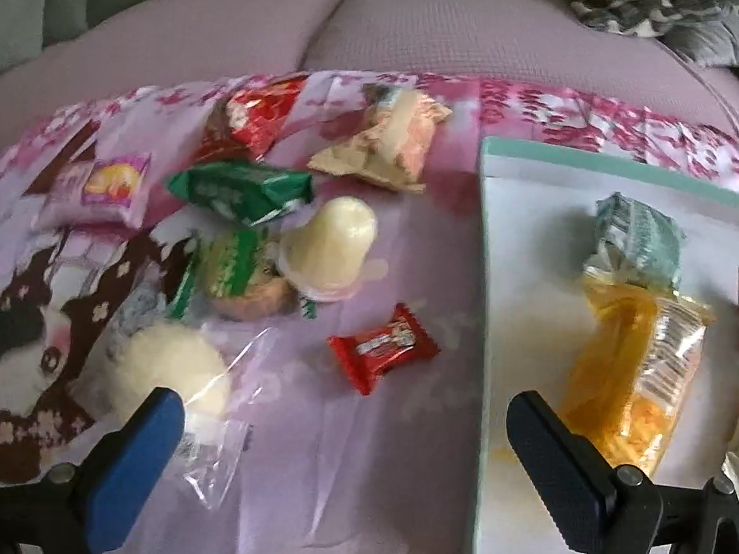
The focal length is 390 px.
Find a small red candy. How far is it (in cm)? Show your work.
Position in the image: (365, 355)
Endpoints: (343, 369), (420, 324)
Apparent size = √((420 - 343)² + (369 - 324)²) = 89 px
Actual size ≈ 4.0 cm
Depth = focal length × actual size / apparent size = 390 × 4.0 / 89 = 17.5 cm
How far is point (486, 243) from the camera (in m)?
0.17
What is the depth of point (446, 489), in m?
0.14
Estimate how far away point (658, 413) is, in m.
0.10
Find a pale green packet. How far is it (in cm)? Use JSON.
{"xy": [639, 244], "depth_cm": 15.8}
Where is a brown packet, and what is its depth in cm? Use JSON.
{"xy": [389, 152], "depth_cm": 21.0}
